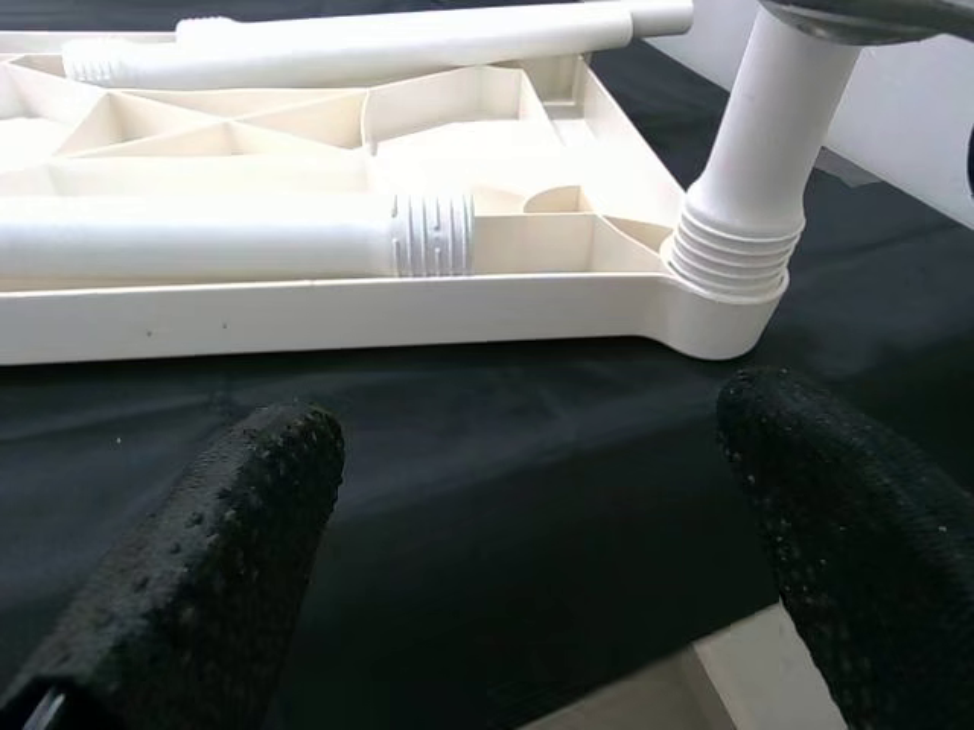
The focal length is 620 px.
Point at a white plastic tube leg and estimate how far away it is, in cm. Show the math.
Position in the image: (741, 219)
Endpoints: (713, 293), (816, 38)
Apparent span = sqrt((816 - 713)**2 + (293 - 38)**2) = 275 px
Physical span ~ 8.7 cm
Depth = focal length * physical span / apparent span = 620 * 8.7 / 275 = 19.6 cm
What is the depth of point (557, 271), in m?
0.27
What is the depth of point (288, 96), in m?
0.38
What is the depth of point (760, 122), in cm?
19.7
